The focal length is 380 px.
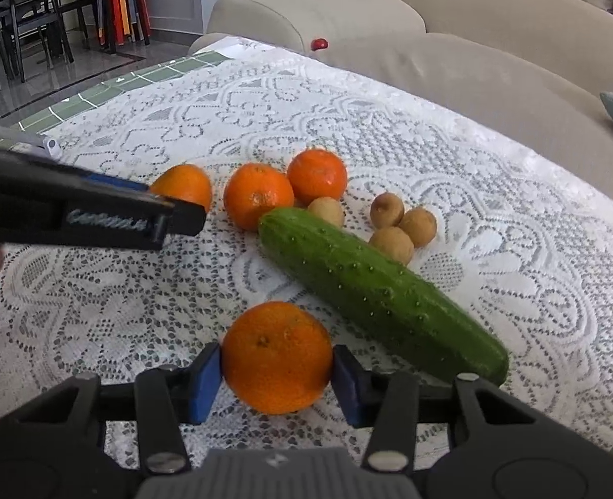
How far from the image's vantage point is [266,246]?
0.722 ft

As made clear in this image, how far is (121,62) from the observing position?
78.66 inches

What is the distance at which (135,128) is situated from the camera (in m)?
0.37

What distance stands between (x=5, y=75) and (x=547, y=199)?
345.1cm

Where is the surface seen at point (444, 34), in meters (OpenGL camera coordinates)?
(0.401, 0.608, -0.903)

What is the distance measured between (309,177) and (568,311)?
0.21 m

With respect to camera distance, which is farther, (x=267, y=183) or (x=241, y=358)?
(x=267, y=183)

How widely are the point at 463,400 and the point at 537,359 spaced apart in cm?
16.1

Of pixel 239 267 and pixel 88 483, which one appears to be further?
pixel 239 267

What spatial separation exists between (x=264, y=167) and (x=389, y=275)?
113mm

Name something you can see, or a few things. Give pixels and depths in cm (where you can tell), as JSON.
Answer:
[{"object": "long bumpy green cucumber", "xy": [379, 294], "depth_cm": 18.1}, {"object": "white lace tablecloth", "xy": [460, 135]}]

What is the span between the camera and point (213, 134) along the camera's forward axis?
35.3 cm

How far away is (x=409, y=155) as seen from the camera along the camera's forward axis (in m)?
0.35

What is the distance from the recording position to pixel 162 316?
20.0cm

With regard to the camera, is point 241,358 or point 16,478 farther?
point 241,358

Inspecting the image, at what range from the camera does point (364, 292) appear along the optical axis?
0.18 m

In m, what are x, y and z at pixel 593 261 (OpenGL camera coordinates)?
(0.253, -0.007, -0.262)

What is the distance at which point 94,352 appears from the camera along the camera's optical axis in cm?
17.8
